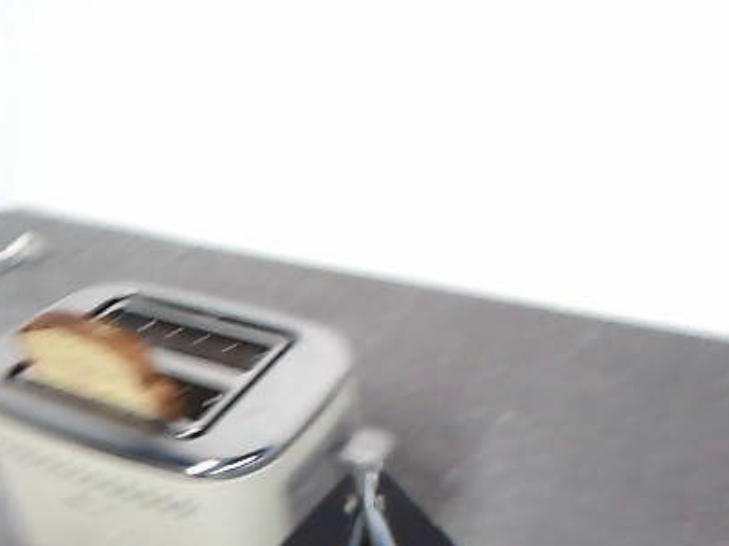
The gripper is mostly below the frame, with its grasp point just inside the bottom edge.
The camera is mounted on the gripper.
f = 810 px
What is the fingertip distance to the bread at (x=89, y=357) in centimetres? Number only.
40.2
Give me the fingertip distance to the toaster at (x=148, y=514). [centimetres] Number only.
39.4
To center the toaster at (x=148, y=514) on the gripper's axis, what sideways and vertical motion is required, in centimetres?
left 13.0; down 20.4
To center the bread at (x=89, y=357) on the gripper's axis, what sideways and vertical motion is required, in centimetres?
left 16.6; down 11.7
